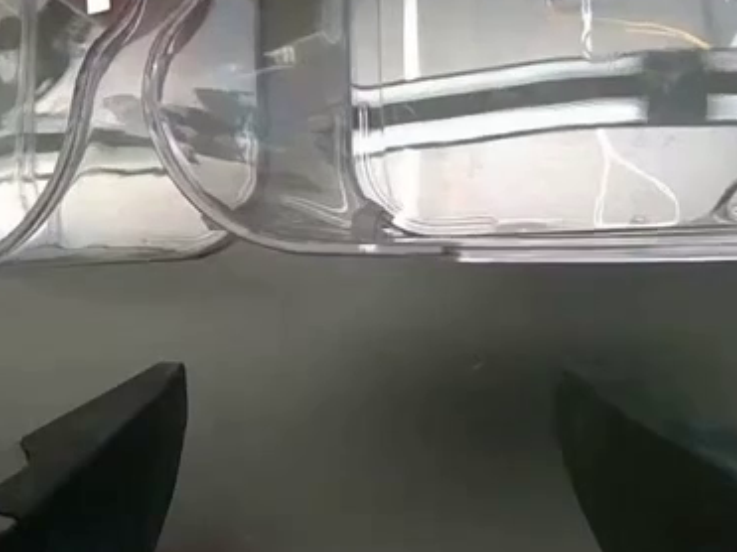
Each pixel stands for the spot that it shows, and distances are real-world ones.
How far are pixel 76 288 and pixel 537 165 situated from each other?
16.6 centimetres

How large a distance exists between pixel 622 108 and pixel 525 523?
12.5 cm

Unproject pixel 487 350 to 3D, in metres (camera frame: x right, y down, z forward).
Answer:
(0.036, 0.023, 0.199)

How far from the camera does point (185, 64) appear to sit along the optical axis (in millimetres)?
221

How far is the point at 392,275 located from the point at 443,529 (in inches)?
3.15

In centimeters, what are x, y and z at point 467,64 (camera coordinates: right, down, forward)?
(3.0, -6.6, 20.2)

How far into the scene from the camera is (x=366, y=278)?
0.680 ft

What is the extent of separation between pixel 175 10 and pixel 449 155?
0.11 m

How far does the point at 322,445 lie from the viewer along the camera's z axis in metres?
0.21

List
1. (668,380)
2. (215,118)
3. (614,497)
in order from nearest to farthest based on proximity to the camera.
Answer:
(614,497) → (668,380) → (215,118)

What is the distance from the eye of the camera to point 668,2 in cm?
19.1

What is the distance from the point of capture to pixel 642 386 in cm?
19.1

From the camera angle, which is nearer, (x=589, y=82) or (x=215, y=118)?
(x=589, y=82)

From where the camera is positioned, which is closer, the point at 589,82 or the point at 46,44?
the point at 589,82

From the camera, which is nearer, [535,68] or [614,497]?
[614,497]

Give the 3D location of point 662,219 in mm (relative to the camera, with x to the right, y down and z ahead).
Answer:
(83, -16, 190)

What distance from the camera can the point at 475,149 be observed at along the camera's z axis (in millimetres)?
201

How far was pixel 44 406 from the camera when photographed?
230mm

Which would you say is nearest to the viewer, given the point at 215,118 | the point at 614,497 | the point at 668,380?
the point at 614,497

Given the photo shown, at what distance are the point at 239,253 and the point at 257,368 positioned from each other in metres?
0.04

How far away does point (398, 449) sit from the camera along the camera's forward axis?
0.20 meters

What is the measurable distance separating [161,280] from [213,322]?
2.5 centimetres

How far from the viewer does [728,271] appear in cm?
18.7
